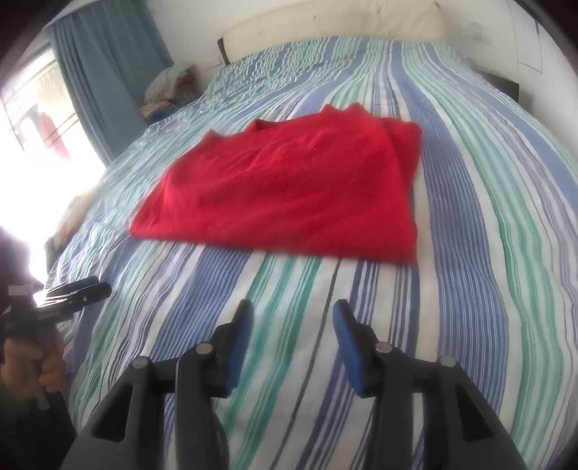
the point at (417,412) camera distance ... 8.4 centimetres
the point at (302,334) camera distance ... 13.4 centimetres
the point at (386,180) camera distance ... 17.3 centimetres
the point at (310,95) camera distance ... 41.9 centimetres
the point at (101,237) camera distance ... 33.0 centimetres
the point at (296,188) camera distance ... 20.4 centimetres
